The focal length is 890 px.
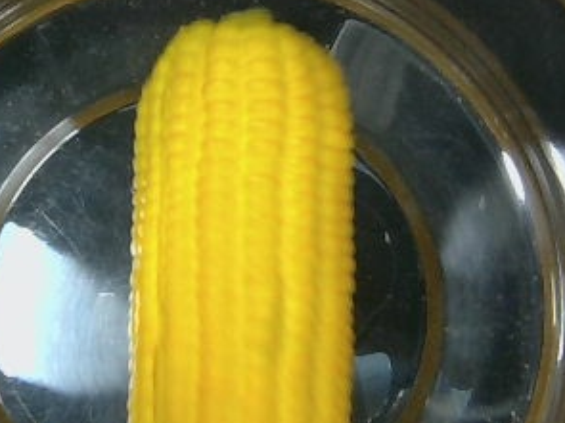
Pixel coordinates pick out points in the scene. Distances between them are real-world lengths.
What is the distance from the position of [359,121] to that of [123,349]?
0.093 metres

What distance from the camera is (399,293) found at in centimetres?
26.6

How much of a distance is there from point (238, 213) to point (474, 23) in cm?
7.2

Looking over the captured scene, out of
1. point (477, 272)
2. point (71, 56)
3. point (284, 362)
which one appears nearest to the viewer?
point (284, 362)

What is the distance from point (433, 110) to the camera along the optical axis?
0.803 feet

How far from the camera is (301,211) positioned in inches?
8.31

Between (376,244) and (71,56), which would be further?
(376,244)

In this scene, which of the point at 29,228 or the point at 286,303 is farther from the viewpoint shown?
the point at 29,228

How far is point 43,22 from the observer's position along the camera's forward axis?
0.221 m

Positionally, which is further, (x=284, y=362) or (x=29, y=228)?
(x=29, y=228)

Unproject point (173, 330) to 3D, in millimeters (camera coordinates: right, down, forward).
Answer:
(-26, 28, 208)

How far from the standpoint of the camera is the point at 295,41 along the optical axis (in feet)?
0.719

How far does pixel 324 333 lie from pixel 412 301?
5.9 cm

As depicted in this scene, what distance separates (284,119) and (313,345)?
0.054 metres

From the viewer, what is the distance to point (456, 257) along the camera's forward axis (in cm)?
25.7

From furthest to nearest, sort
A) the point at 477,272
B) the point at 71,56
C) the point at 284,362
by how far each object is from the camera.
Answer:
the point at 477,272
the point at 71,56
the point at 284,362

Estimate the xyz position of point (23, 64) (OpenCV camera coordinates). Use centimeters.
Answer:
(-6.8, -3.9, 22.7)

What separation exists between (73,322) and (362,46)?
0.112 m

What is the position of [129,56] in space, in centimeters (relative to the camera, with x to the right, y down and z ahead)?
(-4.1, -4.2, 23.6)

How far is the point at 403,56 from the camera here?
9.41 inches

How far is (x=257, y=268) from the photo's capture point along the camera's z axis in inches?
8.17

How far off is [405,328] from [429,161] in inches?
1.97

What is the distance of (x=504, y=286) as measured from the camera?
24.8 cm
